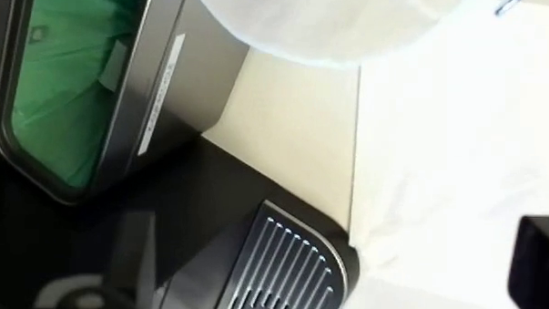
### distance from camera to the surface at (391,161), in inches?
~25.3 in

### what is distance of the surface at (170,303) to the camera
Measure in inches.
~23.3 in

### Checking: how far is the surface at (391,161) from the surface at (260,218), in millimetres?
~142 mm

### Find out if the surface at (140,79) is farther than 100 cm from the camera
no

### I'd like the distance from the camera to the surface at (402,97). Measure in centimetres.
~61.7 cm

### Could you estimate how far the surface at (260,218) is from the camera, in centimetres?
~68.2 cm

